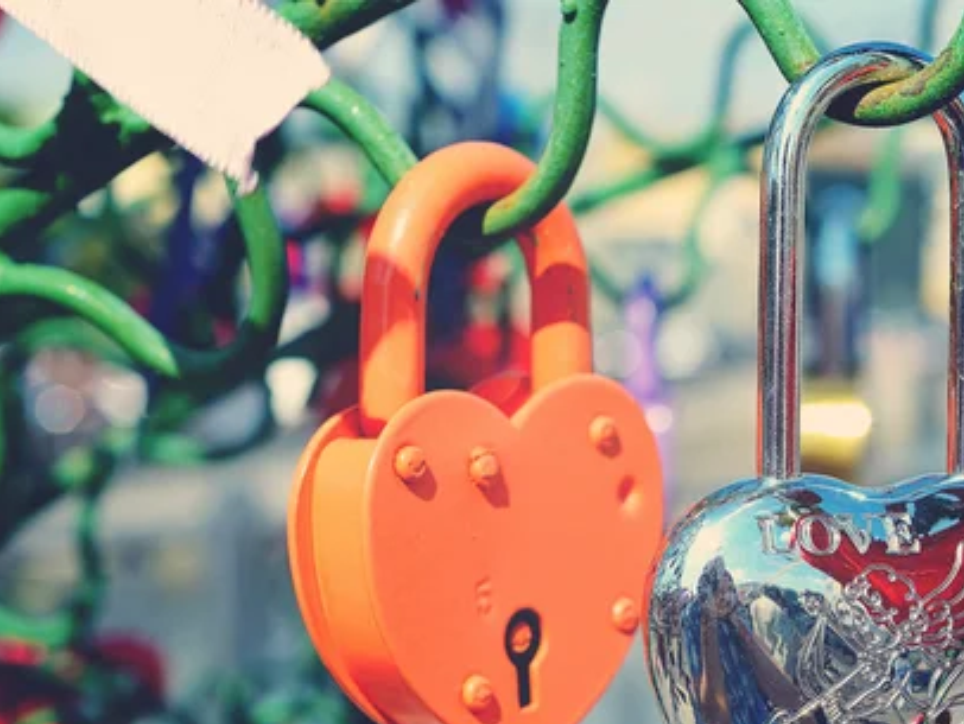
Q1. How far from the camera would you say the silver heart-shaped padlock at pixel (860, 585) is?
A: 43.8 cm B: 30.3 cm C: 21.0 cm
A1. B: 30.3 cm

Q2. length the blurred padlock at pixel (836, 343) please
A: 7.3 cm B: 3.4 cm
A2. A: 7.3 cm

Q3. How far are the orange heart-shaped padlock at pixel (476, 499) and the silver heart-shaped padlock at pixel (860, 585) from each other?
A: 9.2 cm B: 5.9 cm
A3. B: 5.9 cm

